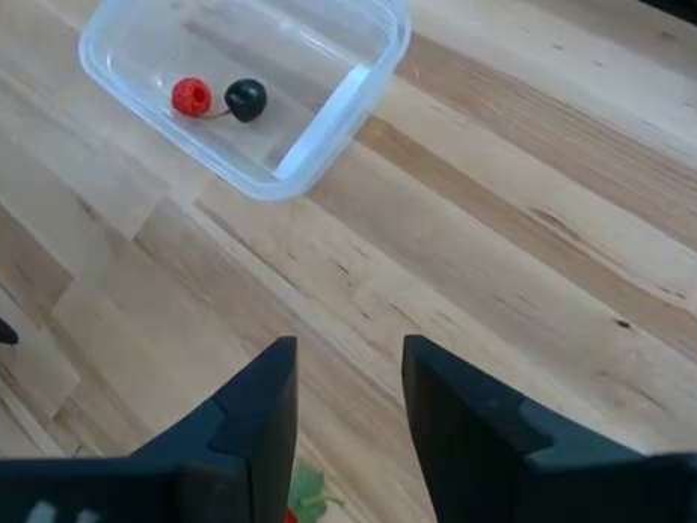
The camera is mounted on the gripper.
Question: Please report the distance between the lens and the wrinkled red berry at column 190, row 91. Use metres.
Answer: Around 0.300 metres.

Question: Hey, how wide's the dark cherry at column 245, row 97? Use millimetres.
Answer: Around 24 millimetres, I'd say.

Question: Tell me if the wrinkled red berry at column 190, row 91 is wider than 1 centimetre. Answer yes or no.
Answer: yes

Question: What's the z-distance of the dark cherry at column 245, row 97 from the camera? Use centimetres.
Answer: Around 28.7 centimetres.

